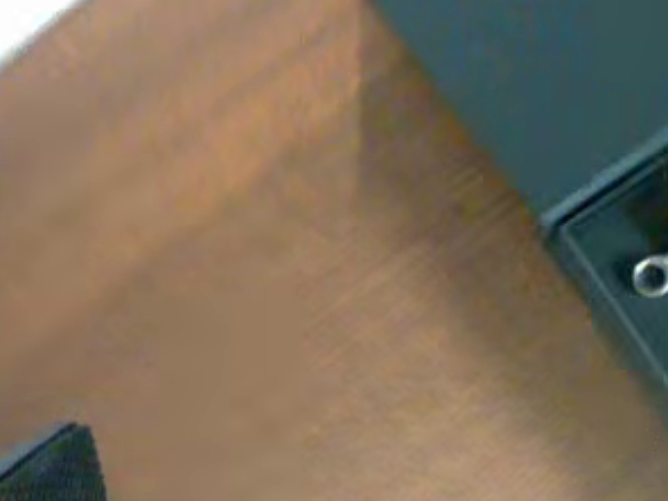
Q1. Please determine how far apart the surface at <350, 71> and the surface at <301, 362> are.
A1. Roughly 15.3 cm.

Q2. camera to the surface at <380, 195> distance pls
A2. Roughly 37.9 cm.

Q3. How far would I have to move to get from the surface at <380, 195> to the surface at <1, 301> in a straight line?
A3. Roughly 21.3 cm.

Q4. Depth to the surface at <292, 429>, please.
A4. Roughly 38.3 cm.

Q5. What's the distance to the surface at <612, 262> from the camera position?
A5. Roughly 34.5 cm.

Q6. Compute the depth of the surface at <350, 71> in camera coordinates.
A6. Roughly 38.6 cm.

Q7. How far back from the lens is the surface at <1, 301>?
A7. Roughly 42.7 cm.

